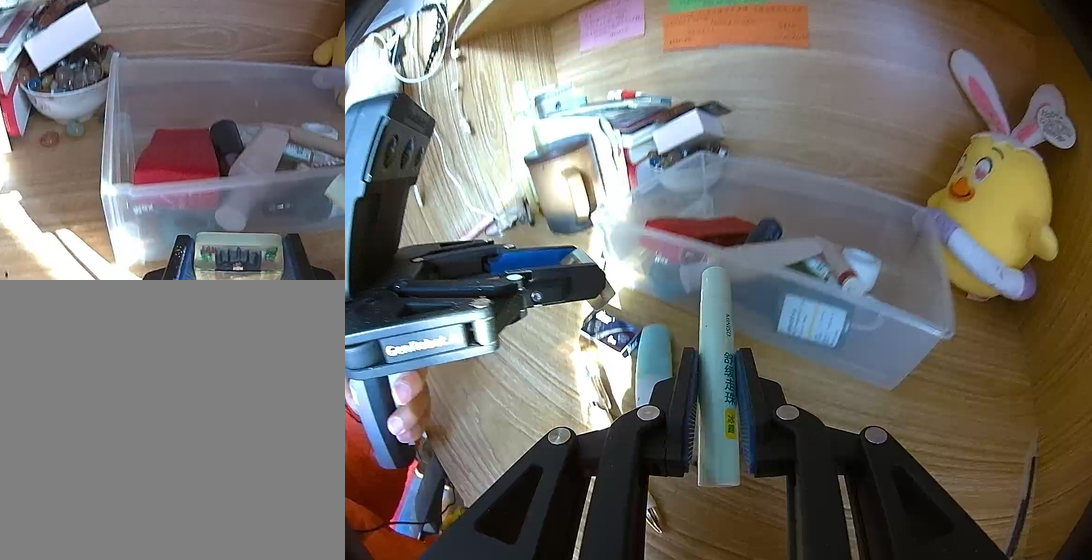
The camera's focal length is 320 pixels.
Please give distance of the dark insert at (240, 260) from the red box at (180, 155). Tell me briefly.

Looks like 12.6cm.

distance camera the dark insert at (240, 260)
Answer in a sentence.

I'd say 11.0cm.

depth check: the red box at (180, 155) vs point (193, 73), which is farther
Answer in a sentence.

Point (193, 73) is farther.

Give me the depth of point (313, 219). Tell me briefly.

About 20.5cm from the camera.

